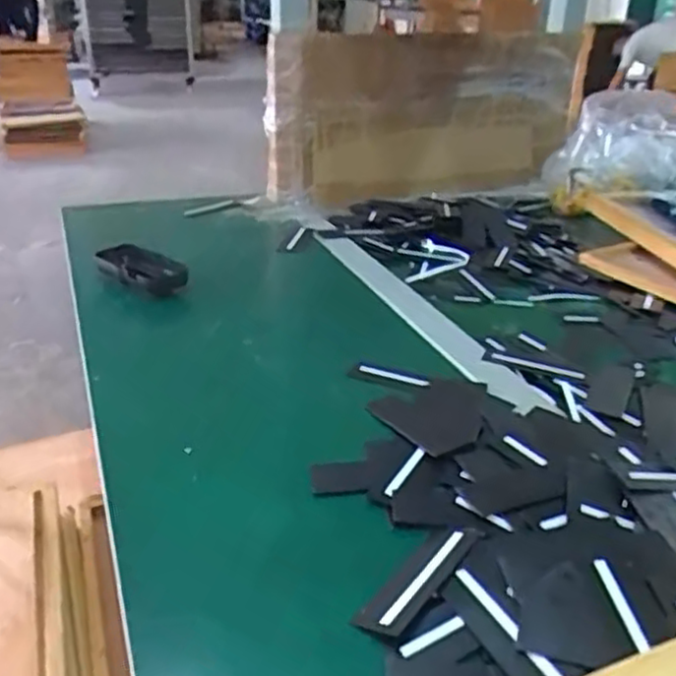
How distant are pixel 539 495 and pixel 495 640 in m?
0.124

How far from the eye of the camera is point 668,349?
2.269 feet

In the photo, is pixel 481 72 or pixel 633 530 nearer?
pixel 633 530

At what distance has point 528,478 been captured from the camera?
1.568 ft

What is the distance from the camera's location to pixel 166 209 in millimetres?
1048

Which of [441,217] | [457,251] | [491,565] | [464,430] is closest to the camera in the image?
[491,565]

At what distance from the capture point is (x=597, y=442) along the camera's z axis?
0.518 meters

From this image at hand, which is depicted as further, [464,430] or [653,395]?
[653,395]

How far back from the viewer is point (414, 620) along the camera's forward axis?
0.369 meters

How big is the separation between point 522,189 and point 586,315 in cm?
53.0

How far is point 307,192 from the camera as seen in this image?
1.075 m

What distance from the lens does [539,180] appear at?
1.197m

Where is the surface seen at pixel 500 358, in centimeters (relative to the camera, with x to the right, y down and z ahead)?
(14.8, 1.9, 65.3)

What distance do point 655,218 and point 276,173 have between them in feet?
1.794

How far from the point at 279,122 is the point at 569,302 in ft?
1.712

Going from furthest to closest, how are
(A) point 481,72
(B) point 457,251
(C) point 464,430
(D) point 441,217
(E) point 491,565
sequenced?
(A) point 481,72
(D) point 441,217
(B) point 457,251
(C) point 464,430
(E) point 491,565

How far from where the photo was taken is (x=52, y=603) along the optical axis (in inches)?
34.64

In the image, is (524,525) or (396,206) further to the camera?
(396,206)

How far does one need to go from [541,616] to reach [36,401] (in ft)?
7.483

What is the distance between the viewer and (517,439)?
516 mm

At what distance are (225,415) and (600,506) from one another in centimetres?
30.7

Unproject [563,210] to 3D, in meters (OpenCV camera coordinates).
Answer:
(0.357, -0.203, 1.139)

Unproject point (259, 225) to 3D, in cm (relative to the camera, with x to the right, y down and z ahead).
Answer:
(-11.2, -15.9, 101.7)
